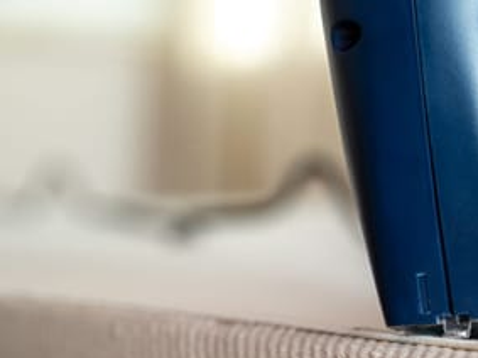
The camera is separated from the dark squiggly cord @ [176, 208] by 0.876 m.
